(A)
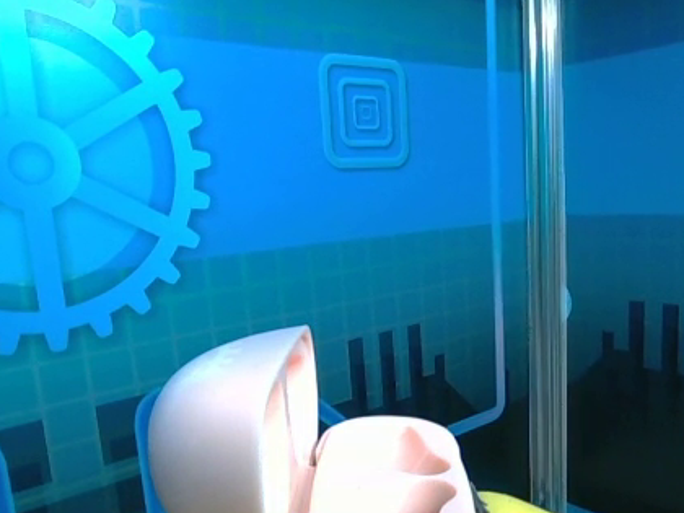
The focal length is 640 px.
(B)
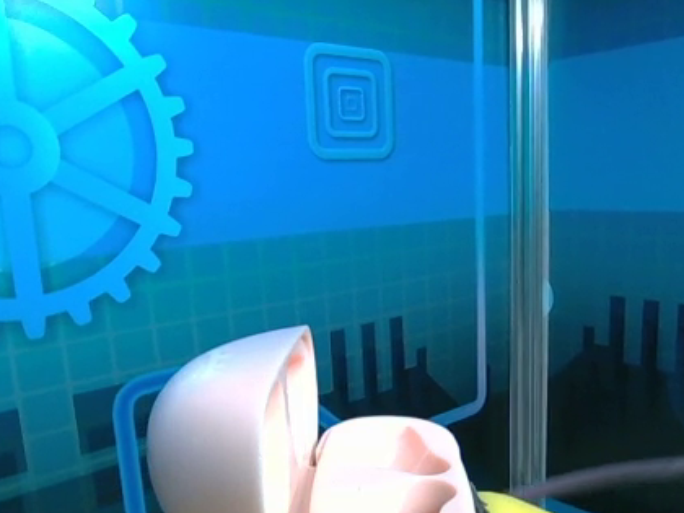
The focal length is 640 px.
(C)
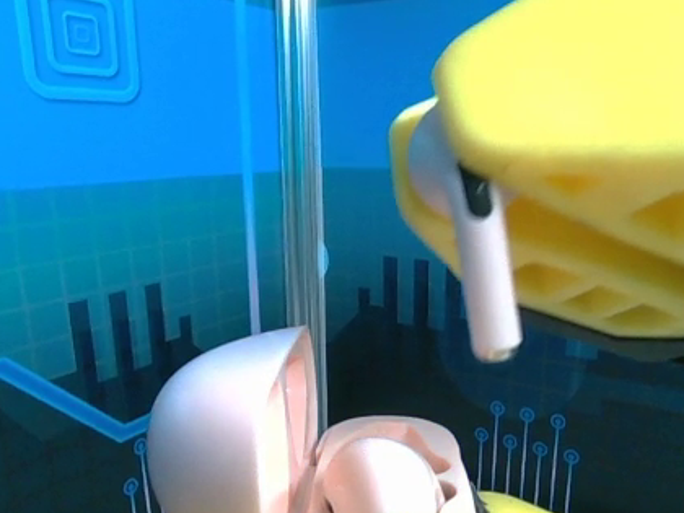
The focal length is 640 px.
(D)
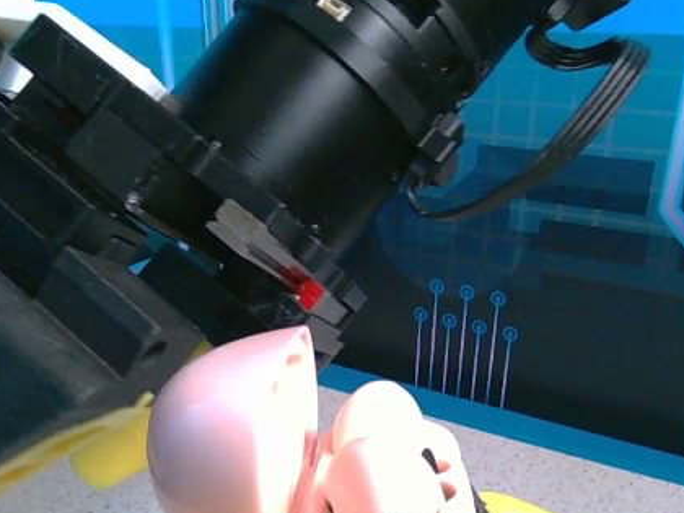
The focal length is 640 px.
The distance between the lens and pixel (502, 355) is 0.716 m.
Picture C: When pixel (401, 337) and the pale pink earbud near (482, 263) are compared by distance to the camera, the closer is the pale pink earbud near (482, 263).
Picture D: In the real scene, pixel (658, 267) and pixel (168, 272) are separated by 0.573 m, point to point.
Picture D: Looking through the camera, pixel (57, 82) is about 0.118 m away.
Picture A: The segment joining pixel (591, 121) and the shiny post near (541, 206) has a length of 0.122 m.
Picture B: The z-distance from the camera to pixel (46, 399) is 0.511 m.
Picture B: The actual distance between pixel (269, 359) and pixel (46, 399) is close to 0.499 m.
